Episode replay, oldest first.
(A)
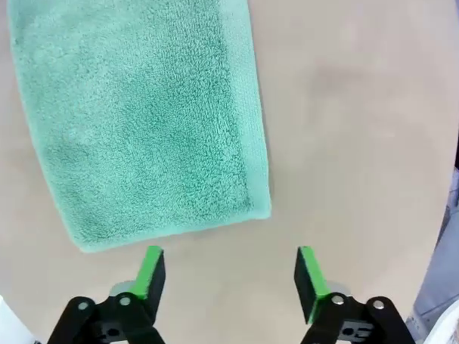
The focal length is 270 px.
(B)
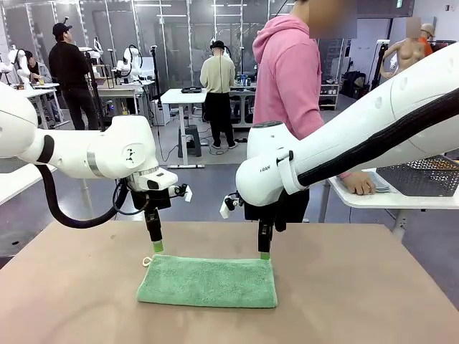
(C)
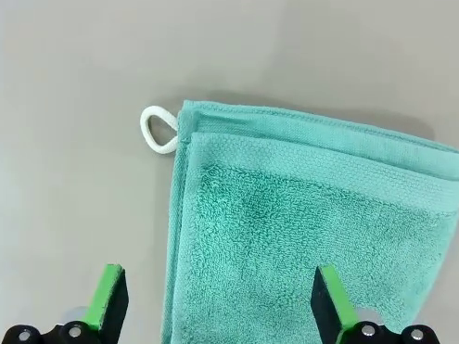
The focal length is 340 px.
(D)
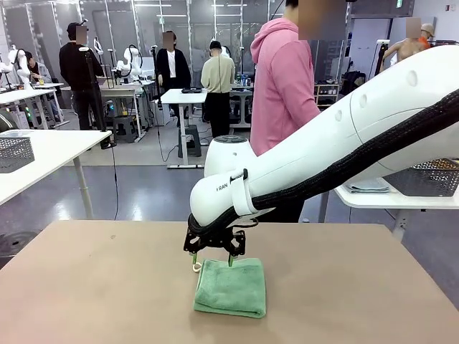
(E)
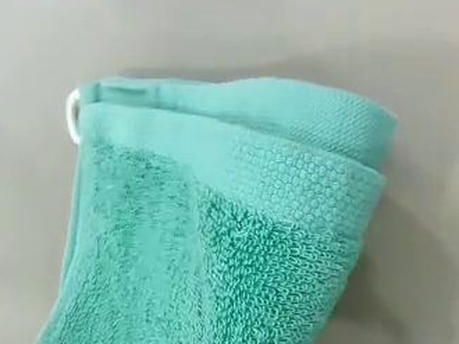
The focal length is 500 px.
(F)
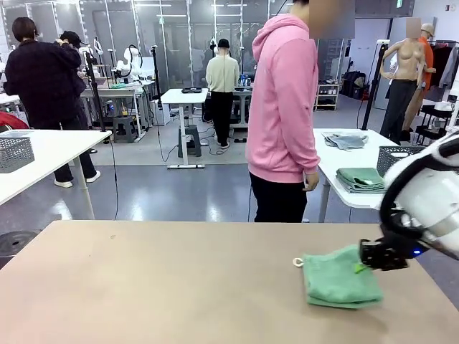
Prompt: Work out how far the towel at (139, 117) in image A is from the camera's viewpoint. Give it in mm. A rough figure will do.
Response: 187 mm

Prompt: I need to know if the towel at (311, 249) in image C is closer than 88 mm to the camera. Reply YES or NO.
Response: NO

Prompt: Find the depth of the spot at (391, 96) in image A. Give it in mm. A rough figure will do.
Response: 194 mm

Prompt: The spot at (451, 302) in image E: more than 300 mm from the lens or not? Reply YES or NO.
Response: NO

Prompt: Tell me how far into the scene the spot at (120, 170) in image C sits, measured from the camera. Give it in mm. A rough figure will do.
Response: 210 mm

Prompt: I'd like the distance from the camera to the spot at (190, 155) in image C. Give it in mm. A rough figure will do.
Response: 176 mm

